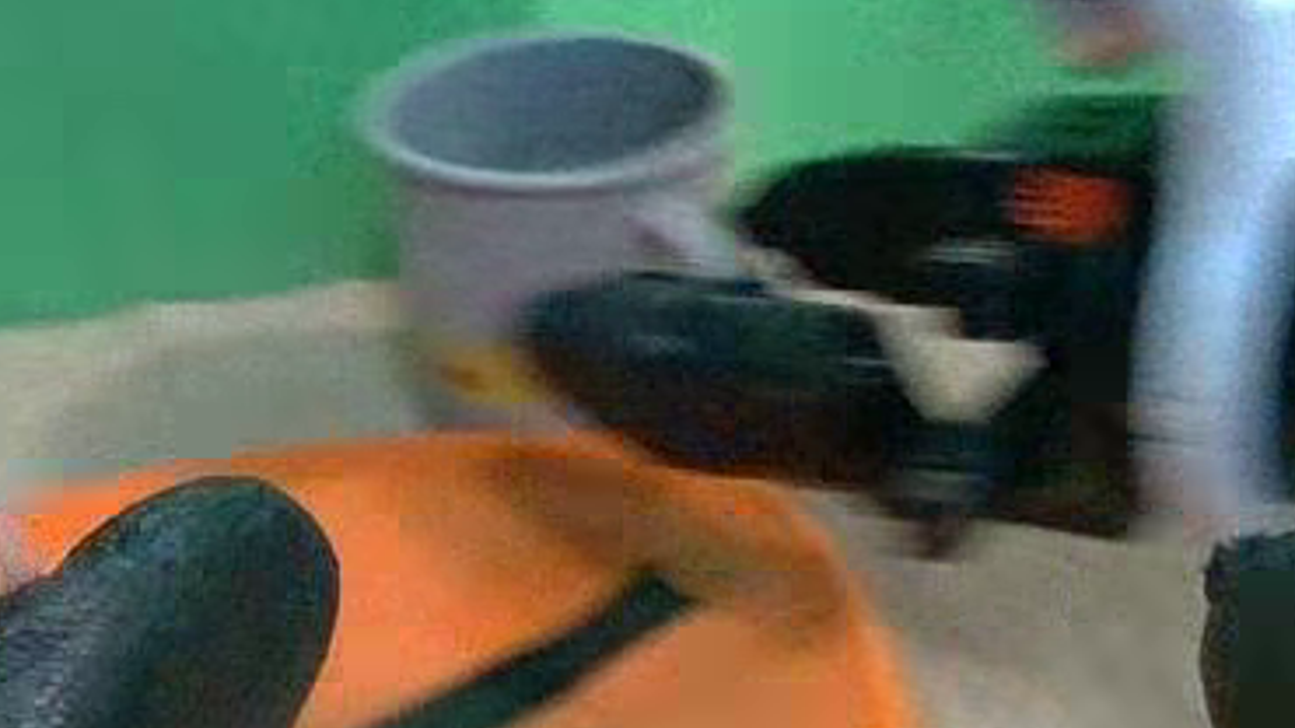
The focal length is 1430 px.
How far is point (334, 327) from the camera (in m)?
0.394
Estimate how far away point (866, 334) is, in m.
0.210
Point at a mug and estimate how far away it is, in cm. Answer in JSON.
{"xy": [509, 211], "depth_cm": 30.1}
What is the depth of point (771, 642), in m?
0.281
